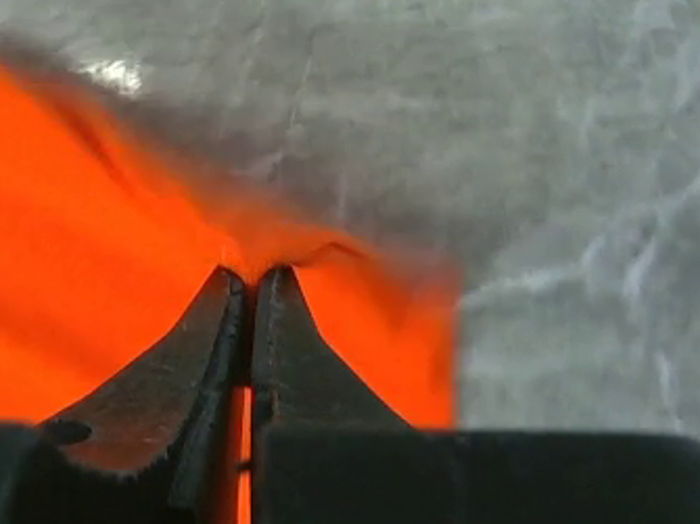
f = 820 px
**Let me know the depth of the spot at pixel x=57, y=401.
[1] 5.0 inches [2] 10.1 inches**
2

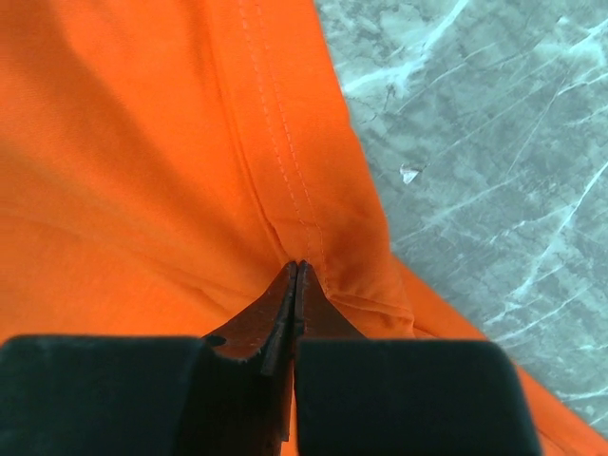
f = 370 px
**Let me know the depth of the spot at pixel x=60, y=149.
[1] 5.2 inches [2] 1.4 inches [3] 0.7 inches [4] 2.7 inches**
1

